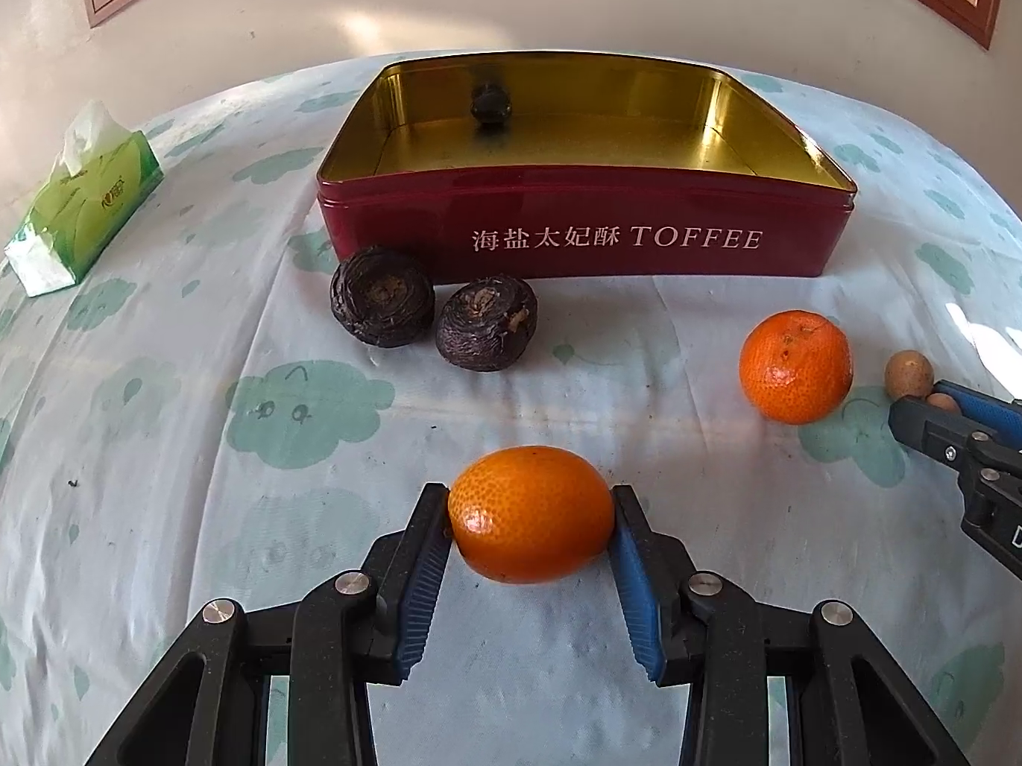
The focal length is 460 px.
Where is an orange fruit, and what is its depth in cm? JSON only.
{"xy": [530, 512], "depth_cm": 9.6}
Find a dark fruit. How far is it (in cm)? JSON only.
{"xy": [381, 293], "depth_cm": 15.1}
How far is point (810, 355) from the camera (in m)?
0.123
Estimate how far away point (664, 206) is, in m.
0.159
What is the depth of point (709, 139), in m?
0.280
